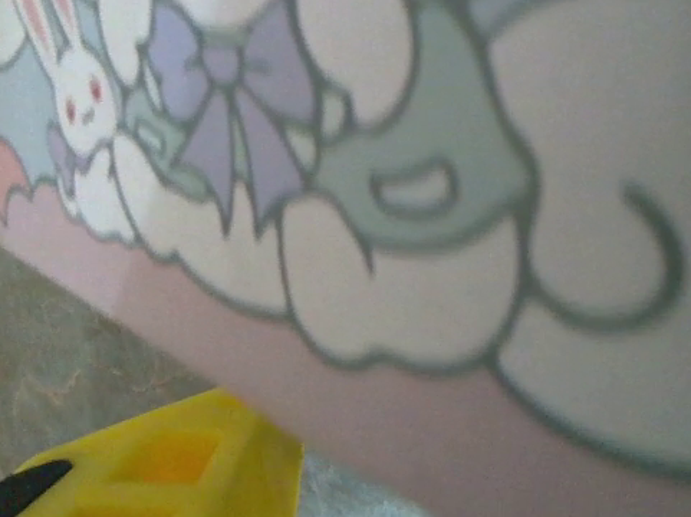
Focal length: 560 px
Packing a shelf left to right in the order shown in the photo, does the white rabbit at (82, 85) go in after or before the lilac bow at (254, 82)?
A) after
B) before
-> B
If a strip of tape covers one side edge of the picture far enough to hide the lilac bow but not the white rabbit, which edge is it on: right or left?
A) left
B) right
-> B
